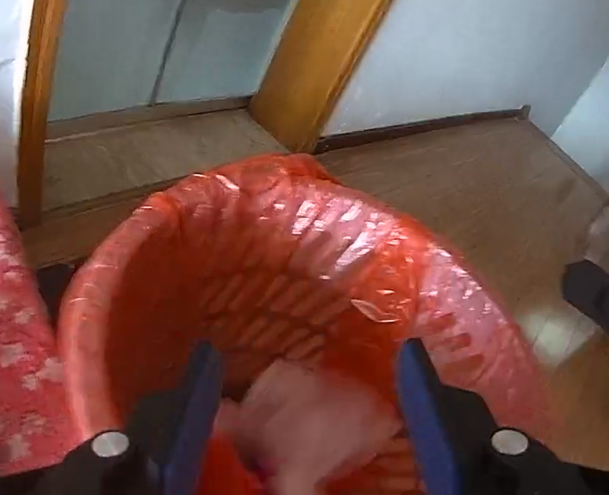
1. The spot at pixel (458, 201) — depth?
Maybe 80 inches.
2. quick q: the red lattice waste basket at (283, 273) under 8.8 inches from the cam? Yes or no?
no
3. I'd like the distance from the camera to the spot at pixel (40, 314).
That's 8 inches.
